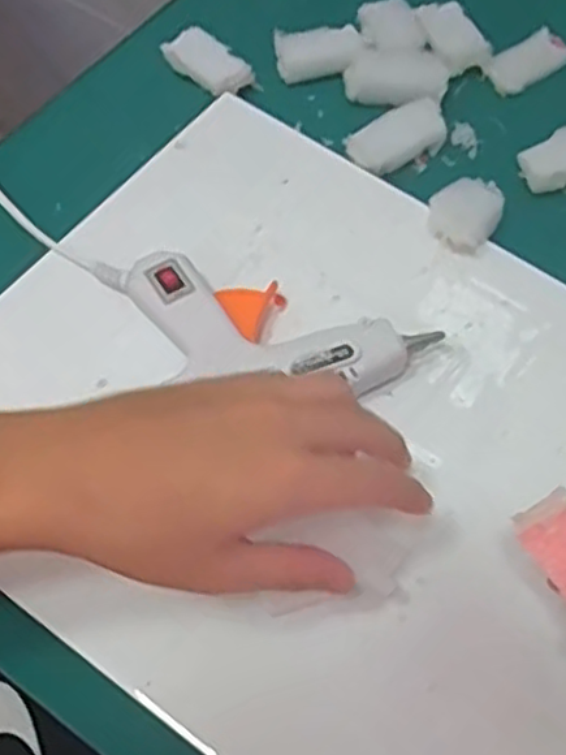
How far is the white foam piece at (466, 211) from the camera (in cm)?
45.2
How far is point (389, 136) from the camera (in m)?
0.470
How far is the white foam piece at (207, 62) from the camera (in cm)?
50.3
